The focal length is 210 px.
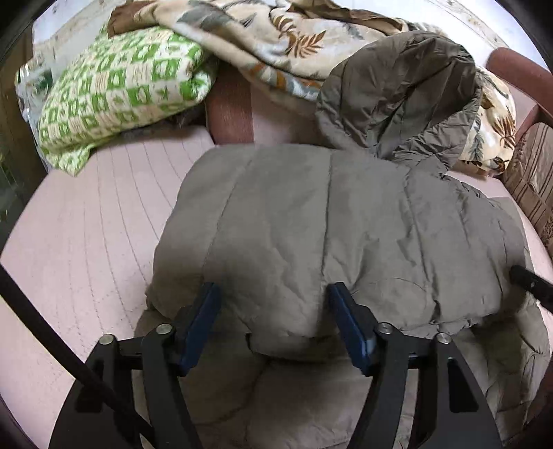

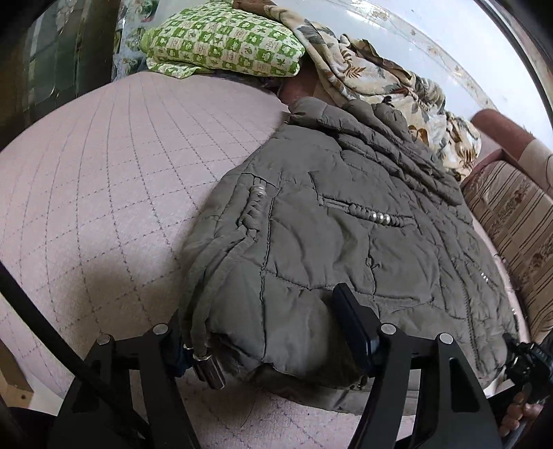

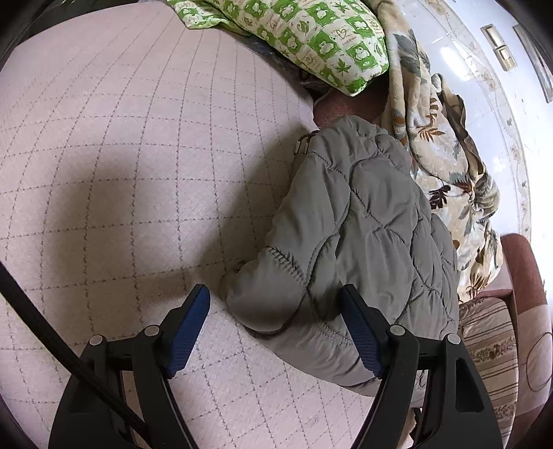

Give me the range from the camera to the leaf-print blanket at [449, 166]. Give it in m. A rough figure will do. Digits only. 0.36
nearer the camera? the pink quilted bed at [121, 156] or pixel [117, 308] pixel [117, 308]
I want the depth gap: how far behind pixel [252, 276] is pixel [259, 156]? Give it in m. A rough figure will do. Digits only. 0.12
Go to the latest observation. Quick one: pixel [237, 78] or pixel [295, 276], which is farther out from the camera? pixel [237, 78]
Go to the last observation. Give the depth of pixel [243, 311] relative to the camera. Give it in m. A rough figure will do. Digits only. 0.11
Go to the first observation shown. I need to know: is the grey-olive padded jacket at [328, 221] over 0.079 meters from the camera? Yes
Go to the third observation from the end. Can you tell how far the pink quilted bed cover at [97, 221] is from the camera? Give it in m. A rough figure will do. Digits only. 0.23
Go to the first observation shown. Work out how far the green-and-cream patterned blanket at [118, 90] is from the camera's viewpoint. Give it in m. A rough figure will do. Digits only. 0.21
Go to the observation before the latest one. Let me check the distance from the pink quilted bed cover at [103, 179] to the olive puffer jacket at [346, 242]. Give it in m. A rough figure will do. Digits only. 0.22
